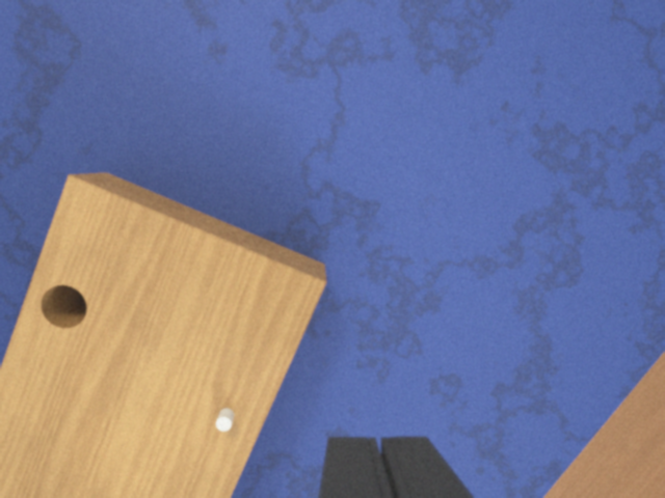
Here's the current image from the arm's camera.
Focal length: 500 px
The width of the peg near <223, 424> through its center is 5 mm.
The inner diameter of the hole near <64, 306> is 16 mm.
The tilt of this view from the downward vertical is 10°.
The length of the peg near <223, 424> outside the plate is 6 mm.
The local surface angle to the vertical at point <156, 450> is 90°.
